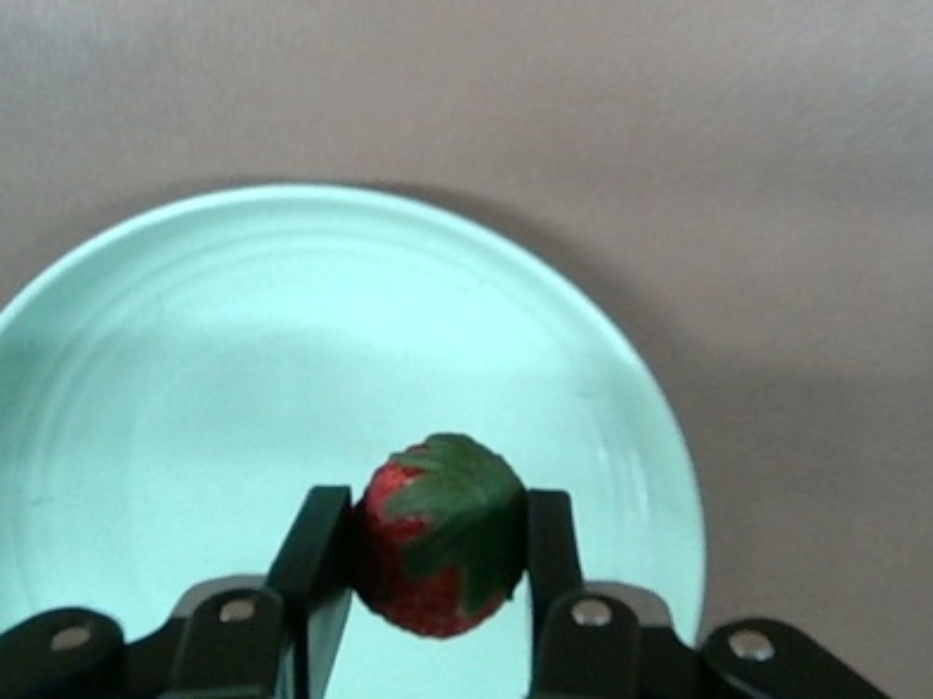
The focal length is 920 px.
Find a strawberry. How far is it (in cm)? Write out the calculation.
Pixel: (440, 532)
Edge pixels: (388, 623), (493, 452)
Size in pixels = √((493 − 388)² + (623 − 452)²) = 201 px
Physical size ≈ 3.2 cm
Distance = focal length × physical size ÷ size in pixels = 920 × 3.2 ÷ 201 = 14.6 cm
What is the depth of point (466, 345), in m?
0.242
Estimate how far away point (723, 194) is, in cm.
23.9
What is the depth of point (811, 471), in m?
0.253
